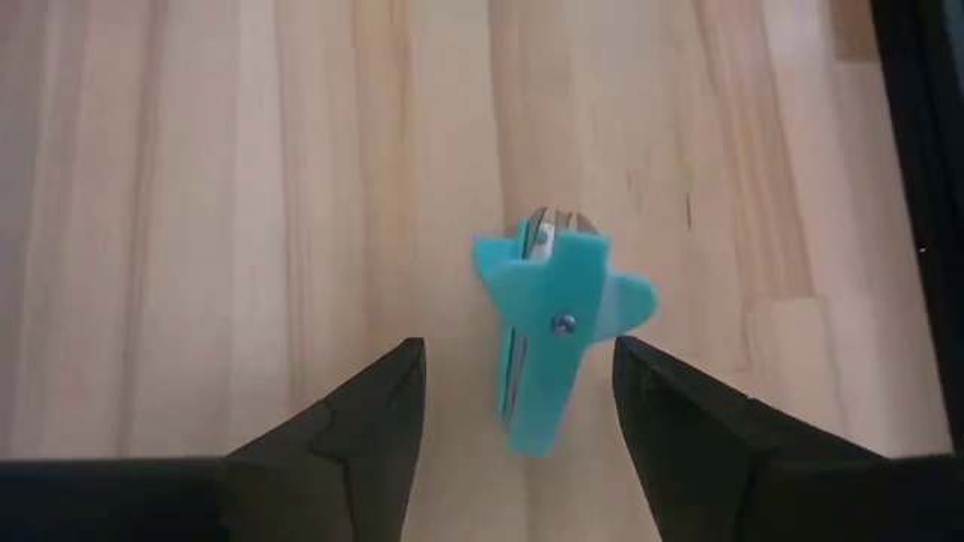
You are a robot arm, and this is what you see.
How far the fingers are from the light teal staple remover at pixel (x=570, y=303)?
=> The fingertips are 2.2cm from the light teal staple remover at pixel (x=570, y=303).
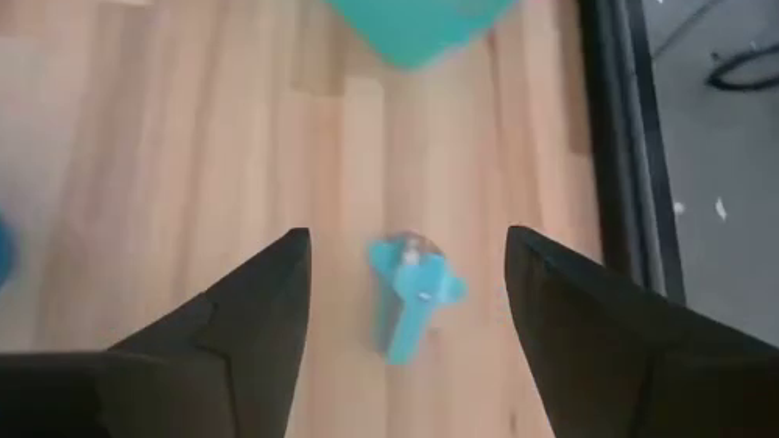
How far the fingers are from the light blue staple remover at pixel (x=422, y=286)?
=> The fingertips are 10.2cm from the light blue staple remover at pixel (x=422, y=286).
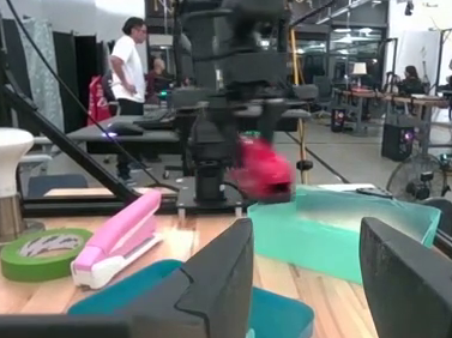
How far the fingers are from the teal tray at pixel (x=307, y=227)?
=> The fingertips are 42.8cm from the teal tray at pixel (x=307, y=227).
